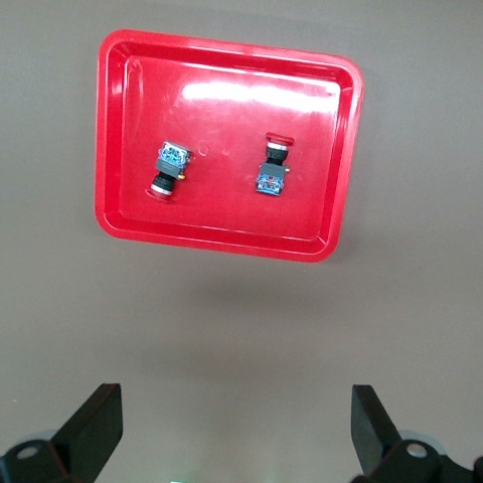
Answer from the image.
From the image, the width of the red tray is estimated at 33.1 cm.
